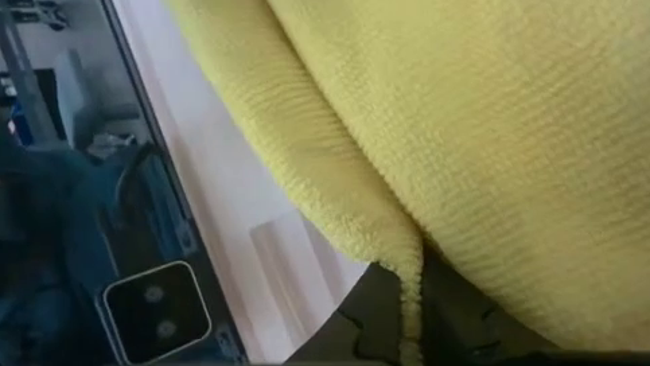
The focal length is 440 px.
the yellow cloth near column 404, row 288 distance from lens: 3.4 in
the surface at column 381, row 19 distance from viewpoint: 3.9 in
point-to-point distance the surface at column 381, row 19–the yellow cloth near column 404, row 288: 2.3 in
